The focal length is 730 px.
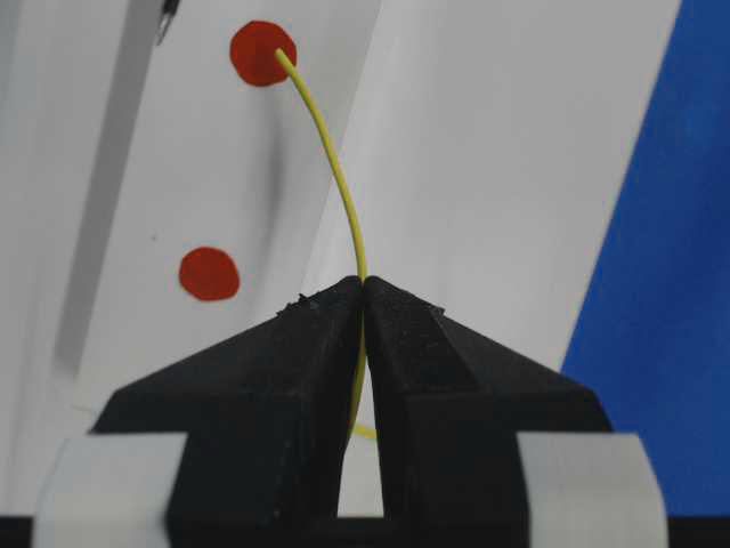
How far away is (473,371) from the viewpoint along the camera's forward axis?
0.290ft

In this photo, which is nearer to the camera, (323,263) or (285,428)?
(285,428)

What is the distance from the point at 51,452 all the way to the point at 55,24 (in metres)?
0.127

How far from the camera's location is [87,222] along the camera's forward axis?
211 mm

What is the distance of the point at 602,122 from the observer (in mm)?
221

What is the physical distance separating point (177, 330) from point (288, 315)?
0.304 ft

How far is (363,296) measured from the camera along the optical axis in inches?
6.17

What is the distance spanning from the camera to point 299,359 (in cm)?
9.2

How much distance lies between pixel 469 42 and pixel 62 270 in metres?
0.137

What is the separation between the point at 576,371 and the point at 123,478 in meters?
0.200

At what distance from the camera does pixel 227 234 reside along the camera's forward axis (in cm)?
19.7

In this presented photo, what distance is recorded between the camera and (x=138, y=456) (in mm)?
68

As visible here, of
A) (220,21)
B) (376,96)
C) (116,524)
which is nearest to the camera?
(116,524)

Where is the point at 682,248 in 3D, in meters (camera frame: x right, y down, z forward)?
(0.107, -0.007, 0.235)

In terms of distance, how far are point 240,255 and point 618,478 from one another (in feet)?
0.476

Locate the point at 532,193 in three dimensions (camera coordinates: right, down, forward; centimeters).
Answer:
(5.5, -2.3, 22.2)

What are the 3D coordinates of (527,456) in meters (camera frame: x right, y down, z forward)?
(0.017, 0.018, 0.069)

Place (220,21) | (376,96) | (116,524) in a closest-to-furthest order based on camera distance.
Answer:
1. (116,524)
2. (220,21)
3. (376,96)

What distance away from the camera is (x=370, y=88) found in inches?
8.40

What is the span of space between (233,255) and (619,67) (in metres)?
0.128

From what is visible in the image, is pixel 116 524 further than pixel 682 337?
No

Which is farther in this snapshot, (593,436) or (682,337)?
(682,337)

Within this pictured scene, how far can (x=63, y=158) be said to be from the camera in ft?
0.681
